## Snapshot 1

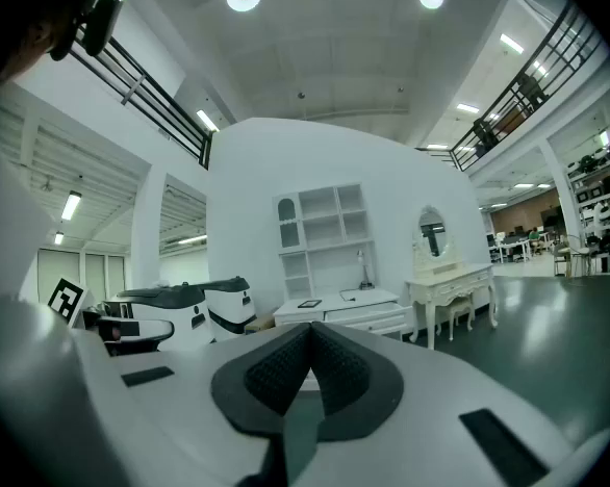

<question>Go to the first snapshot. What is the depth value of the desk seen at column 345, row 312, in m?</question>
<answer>It's about 1.10 meters away.</answer>
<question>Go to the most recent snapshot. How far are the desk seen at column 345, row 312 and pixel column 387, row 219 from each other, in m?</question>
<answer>Estimated: 1.21 meters.</answer>
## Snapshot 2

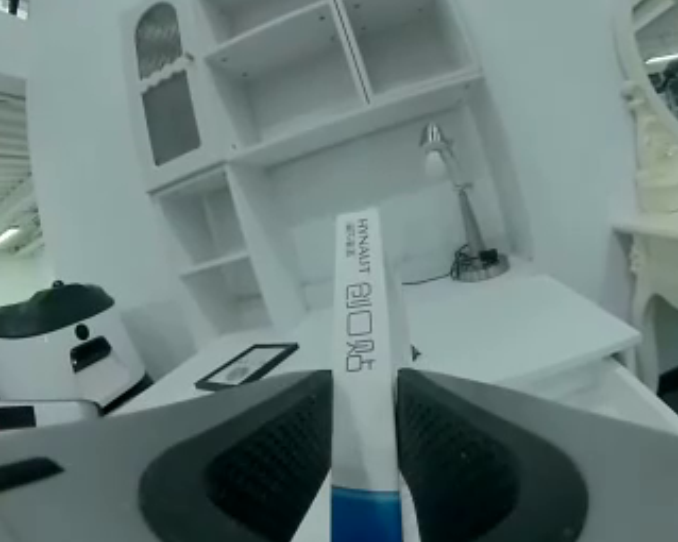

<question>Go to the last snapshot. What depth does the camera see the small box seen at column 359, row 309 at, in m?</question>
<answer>Roughly 0.13 meters.</answer>
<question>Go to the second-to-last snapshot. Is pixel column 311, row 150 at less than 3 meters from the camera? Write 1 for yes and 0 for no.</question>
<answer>1</answer>
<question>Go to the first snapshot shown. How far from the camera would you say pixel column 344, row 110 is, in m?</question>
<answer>3.91 meters, roughly.</answer>
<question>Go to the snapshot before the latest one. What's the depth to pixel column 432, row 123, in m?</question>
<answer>Depth: 3.04 meters.</answer>
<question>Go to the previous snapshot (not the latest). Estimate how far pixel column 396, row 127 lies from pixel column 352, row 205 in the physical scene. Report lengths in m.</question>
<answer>Estimated: 4.91 meters.</answer>
